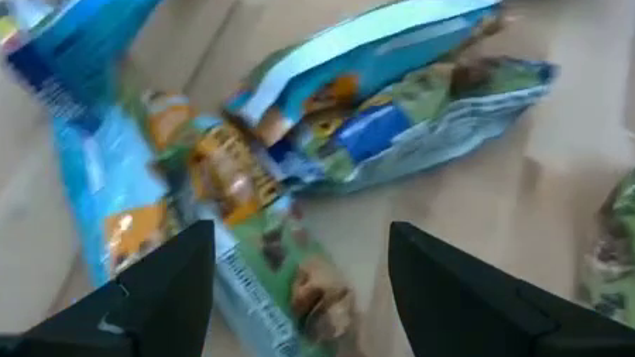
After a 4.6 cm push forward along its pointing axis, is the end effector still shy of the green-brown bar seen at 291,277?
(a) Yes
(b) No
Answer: (b) No
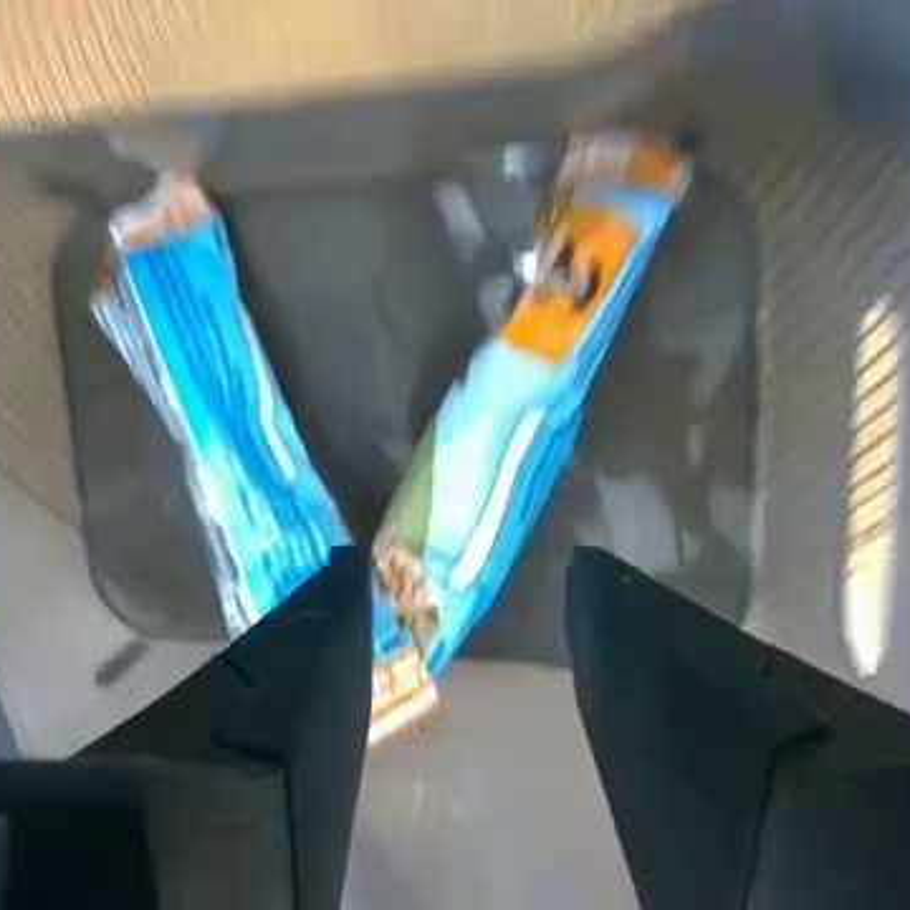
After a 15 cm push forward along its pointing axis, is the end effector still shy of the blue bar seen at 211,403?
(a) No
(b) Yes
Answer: (a) No
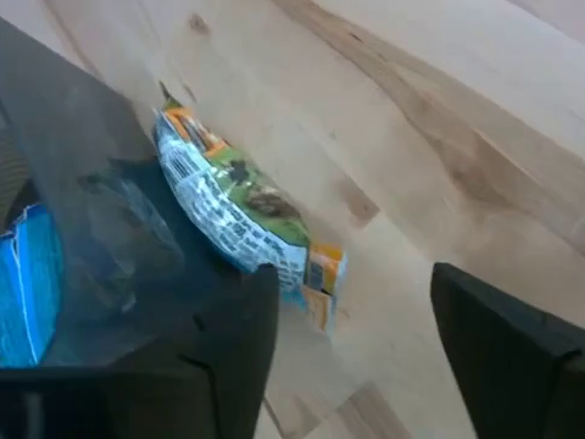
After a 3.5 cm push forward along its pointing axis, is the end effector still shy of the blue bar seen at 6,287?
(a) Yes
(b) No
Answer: (a) Yes
